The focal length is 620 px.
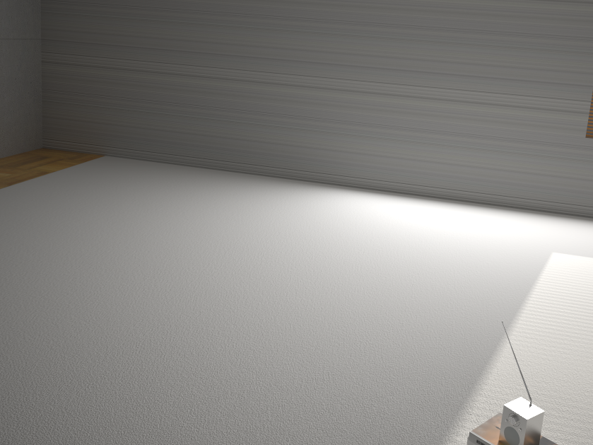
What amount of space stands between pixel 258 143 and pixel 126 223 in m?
1.83

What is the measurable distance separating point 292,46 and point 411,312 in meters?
3.04

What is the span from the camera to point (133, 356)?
2666 mm

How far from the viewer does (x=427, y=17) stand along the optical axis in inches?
199

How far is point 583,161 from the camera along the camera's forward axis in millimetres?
5058

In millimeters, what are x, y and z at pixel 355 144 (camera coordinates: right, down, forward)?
(530, -692, 5522)

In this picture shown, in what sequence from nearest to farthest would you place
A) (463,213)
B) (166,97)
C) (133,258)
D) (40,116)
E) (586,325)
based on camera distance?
1. (586,325)
2. (133,258)
3. (463,213)
4. (166,97)
5. (40,116)

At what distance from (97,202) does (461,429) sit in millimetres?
3274

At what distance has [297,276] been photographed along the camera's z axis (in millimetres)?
3587

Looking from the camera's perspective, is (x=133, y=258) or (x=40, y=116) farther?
(x=40, y=116)

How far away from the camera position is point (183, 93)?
19.1 feet

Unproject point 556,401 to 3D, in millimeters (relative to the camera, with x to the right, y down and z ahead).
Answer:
(1029, 703, 2534)

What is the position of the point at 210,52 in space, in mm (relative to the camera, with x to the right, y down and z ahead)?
(-789, -1557, 5642)

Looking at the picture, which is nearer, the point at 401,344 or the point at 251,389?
the point at 251,389

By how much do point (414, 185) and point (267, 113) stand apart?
148 cm

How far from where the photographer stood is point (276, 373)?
2.61 meters

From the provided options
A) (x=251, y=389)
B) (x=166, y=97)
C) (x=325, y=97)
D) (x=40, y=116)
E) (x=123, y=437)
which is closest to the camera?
(x=123, y=437)

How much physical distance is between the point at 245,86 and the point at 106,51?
144 centimetres

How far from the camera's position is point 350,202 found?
515 centimetres

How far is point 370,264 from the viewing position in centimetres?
383

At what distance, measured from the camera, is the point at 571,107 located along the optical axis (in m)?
4.96

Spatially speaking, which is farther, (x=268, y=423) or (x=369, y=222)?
(x=369, y=222)

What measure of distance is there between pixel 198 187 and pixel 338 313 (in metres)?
2.47
